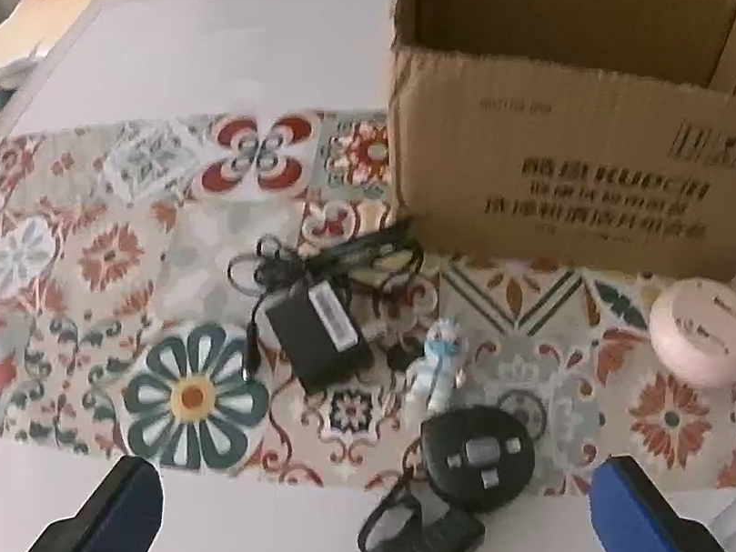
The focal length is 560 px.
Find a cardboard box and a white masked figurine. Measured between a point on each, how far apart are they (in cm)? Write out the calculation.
Cardboard box: pixel (627, 115), depth ≈ 22.6 cm
White masked figurine: pixel (435, 377), depth ≈ 28.9 cm
Gap in the image plane ≈ 15.0 cm
Depth gap = 28.9 - 22.6 = 6.3 cm
Distance = √(gap in the image plane² + depth gap²) = √(15.0² + 6.3²) = 16.3 cm
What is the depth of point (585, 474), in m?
0.27
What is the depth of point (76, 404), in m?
0.31
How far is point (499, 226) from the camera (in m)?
0.32
